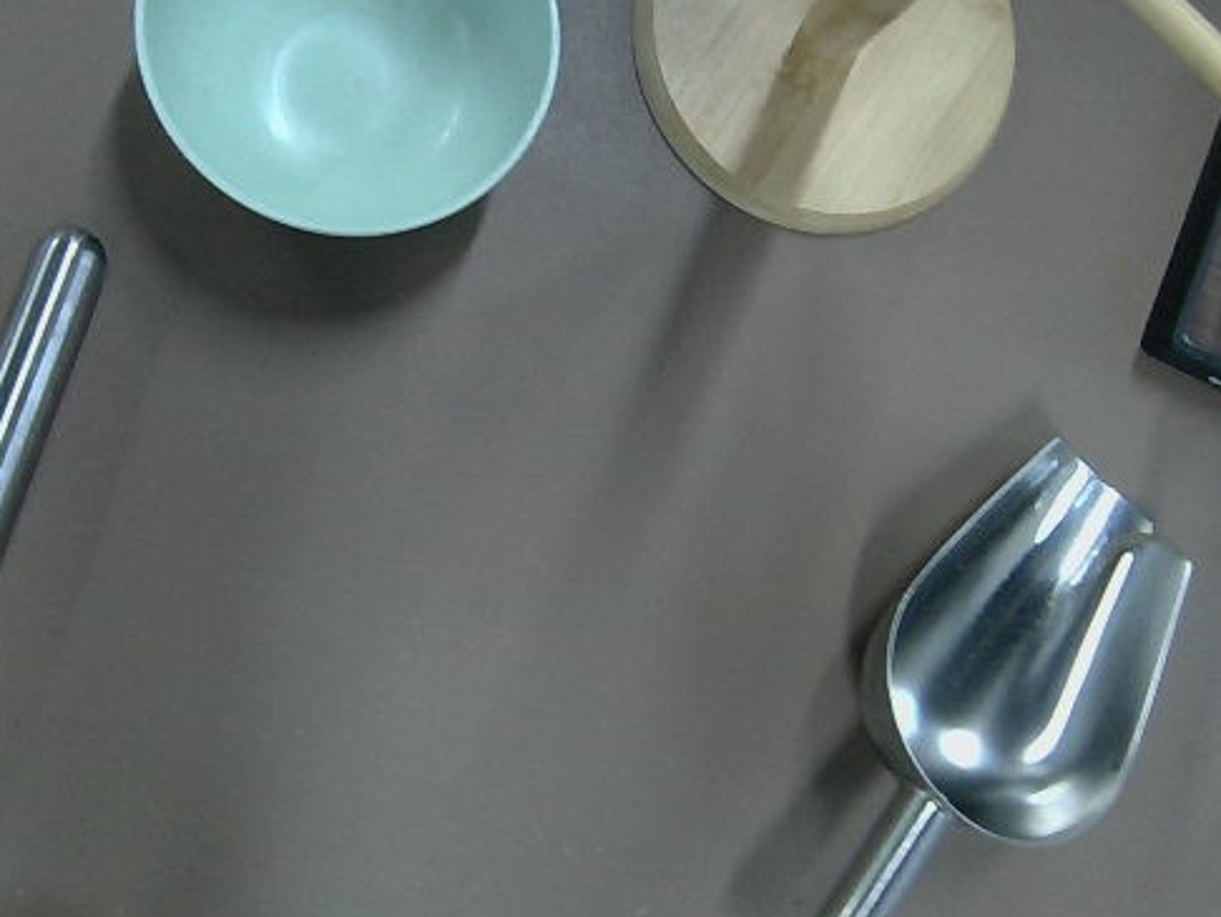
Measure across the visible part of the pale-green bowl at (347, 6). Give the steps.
Physical size ~ 13.3 cm
Edges: (136, 31), (556, 31)
Apparent size = 556 - 136 = 420 px
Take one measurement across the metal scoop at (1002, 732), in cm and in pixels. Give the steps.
Physical size ~ 9.5 cm
Edges: (862, 691), (1127, 769)
Apparent size = sqrt((1127 - 862)**2 + (769 - 691)**2) = 276 px
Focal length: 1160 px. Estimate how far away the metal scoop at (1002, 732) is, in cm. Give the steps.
Depth = focal length * physical size / apparent size = 1160 * 9.5 / 276 = 39.9 cm
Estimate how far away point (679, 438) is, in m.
0.43
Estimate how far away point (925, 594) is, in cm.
40.0
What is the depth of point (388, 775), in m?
0.40
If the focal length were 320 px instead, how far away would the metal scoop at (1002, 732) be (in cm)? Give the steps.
Depth = focal length * physical size / apparent size = 320 * 9.5 / 276 = 11.0 cm
